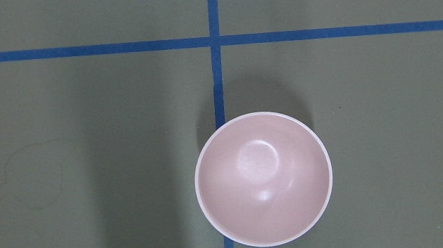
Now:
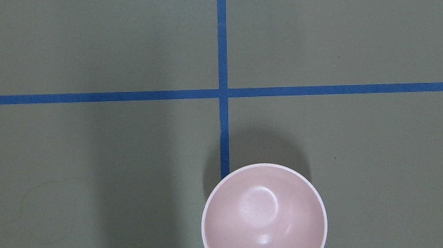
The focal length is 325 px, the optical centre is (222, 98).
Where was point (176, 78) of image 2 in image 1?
[162, 26]
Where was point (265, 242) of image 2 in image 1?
[265, 198]
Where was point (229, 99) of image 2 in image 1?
[221, 47]
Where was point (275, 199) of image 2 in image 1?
[275, 153]
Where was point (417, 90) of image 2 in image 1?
[431, 29]
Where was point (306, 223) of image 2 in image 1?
[308, 176]
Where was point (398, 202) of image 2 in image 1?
[409, 152]
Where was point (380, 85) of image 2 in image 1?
[389, 25]
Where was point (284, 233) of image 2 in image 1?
[286, 188]
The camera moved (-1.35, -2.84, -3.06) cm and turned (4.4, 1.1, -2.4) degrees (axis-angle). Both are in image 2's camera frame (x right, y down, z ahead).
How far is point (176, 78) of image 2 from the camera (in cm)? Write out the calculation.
In image 1: (162, 26)
Lens distortion: small
Without the rotation = (162, 26) rotated by (-4.4, -1.1, 2.4) degrees = (159, 49)
Disparity in y = 49 − 78 = -29 px
Pixels from centre = 49 − 98 = -49 px
Depth = (focal length × move down − pixels from centre × move ahead) / disparity = (325 × (-2.84) − (-49) × (-3.06)) / (-29) = (-923 − 149.94) / (-29) = -1072.94 / (-29) = 37.0 cm
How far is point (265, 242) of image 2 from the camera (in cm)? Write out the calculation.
In image 1: (265, 198)
Lens distortion: small
Without the rotation = (265, 198) rotated by (-4.4, -1.1, 2.4) degrees = (255, 227)
Disparity in y = 227 − 242 = -15 px
Pixels from centre = 227 − 98 = 129 px
Depth = (focal length × move down − pixels from centre × move ahead) / disparity = (325 × (-2.84) − 129 × (-3.06)) / (-15) = (-923 − (-394.74)) / (-15) = -528.26 / (-15) = 35.2 cm
